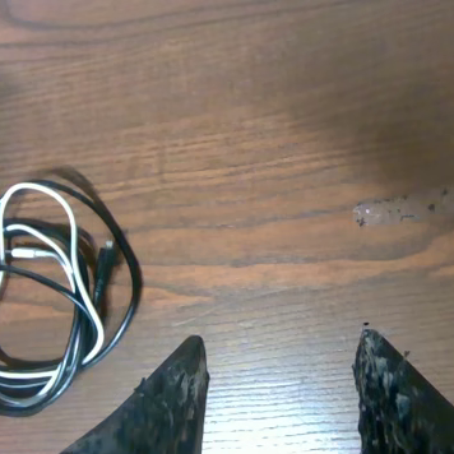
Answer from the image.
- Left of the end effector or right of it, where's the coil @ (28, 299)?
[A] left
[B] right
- A
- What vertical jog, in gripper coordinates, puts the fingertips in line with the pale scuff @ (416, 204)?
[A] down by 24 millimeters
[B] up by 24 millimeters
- A
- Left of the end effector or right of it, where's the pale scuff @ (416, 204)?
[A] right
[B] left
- A
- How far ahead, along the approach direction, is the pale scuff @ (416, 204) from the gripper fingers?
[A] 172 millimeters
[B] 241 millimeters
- A
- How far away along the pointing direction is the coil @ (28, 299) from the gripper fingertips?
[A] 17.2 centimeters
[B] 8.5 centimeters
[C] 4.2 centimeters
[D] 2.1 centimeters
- A
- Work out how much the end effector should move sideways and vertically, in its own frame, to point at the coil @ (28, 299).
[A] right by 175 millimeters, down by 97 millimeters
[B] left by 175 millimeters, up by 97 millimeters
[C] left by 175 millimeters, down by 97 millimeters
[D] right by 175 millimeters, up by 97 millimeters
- C
